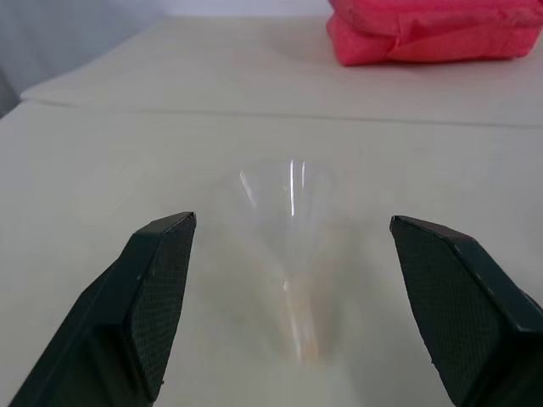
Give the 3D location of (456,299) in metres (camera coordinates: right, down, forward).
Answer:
(0.038, 0.020, 0.069)

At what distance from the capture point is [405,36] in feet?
1.21

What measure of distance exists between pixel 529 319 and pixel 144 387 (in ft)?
0.24

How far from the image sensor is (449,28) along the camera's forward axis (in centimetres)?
37.1

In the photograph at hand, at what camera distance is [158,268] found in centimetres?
7.0

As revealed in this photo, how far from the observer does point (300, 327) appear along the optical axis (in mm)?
148

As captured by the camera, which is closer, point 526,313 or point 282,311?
point 526,313

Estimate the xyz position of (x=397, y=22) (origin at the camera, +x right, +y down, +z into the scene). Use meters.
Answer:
(0.141, -0.202, 0.367)

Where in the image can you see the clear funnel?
(287, 242)

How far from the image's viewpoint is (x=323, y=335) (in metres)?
0.14

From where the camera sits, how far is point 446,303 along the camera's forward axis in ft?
0.23

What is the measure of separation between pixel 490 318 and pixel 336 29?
457 mm

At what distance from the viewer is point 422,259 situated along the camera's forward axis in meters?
0.08

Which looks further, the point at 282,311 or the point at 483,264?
the point at 282,311

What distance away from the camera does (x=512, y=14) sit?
14.45 inches

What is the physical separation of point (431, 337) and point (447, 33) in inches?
16.15

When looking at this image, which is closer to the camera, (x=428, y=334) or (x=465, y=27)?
(x=428, y=334)
